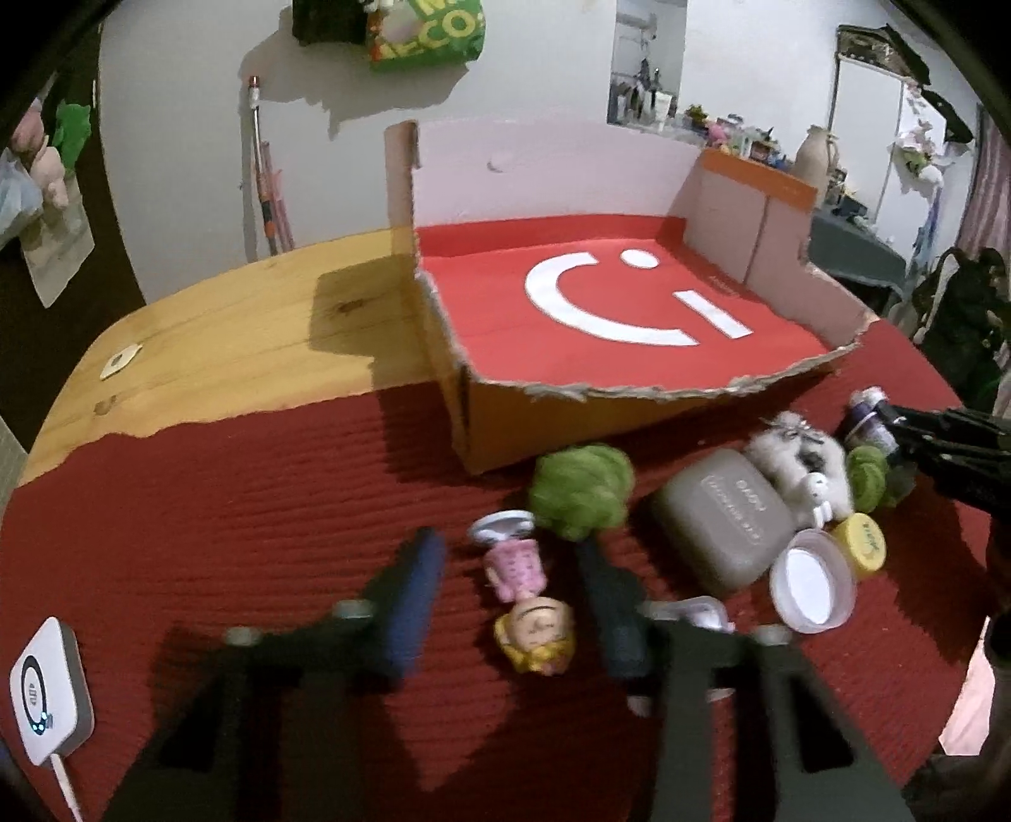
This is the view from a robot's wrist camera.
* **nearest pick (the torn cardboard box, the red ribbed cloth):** The red ribbed cloth
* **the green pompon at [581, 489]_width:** 1.4 in
